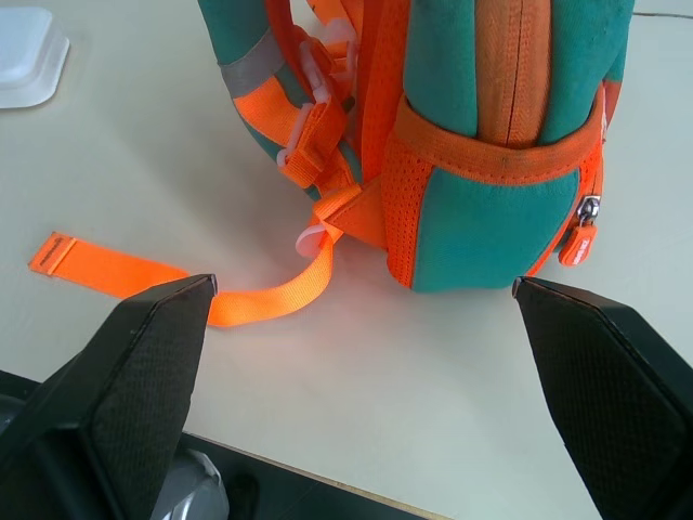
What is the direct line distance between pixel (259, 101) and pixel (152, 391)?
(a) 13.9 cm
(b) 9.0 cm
(a) 13.9 cm
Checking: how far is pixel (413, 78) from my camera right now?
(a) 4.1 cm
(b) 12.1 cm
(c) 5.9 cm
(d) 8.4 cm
(b) 12.1 cm
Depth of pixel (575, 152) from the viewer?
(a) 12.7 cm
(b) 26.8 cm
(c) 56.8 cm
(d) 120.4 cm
(a) 12.7 cm
